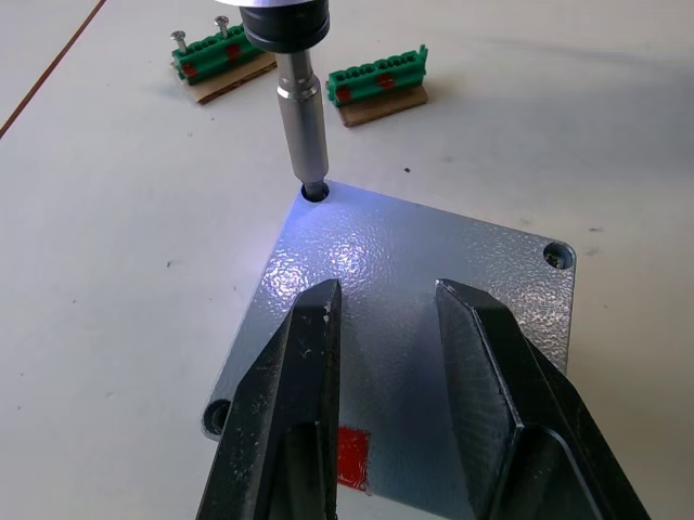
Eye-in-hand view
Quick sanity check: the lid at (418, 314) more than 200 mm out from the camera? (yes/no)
No
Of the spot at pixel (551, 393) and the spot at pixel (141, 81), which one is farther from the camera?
The spot at pixel (141, 81)
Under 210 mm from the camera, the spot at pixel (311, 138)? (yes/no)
Yes
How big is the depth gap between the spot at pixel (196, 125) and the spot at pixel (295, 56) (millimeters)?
119 mm
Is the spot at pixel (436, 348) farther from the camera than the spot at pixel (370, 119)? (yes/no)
No
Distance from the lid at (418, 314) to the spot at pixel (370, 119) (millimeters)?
128 mm
